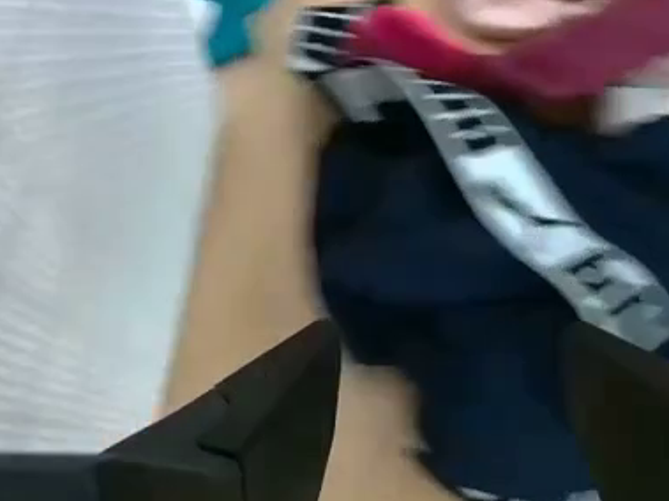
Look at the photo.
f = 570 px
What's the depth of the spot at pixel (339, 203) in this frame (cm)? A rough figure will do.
~24cm
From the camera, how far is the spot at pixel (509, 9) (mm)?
~286mm
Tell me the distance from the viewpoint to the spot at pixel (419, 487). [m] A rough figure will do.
~0.21m
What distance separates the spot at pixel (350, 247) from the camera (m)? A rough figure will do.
~0.21m
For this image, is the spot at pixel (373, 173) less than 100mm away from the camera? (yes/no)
No
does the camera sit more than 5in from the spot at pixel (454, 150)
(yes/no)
Yes
